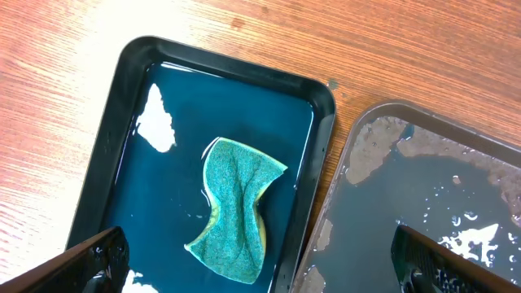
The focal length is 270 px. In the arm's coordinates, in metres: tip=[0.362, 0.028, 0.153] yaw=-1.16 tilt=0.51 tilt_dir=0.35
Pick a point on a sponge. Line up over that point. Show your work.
Sponge: pixel (236, 207)
Going straight down, the gripper lands at: (254, 194)
Gap right in the picture ≈ -0.015 m
Gap up in the picture ≈ -0.012 m
Picture right, in the arm's axes = (cos(yaw), sin(yaw)) = (cos(-1.16), sin(-1.16)) = (0.399, -0.917)
Picture up, in the arm's axes = (-sin(yaw), cos(yaw)) = (0.917, 0.399)
Move = gap right × picture right + gap up × picture up = -0.015 × (0.399, -0.917) + (-0.012) × (0.917, 0.399) = (-0.017, 0.009) m
Goal = tip + move = (0.362, 0.028) + (-0.017, 0.009) = (0.345, 0.037) m
Distance to move = √((-0.017)² + 0.009²) = 0.019 m
Lined up already (within 0.02 m)? 0.019 < 0.02, so yes
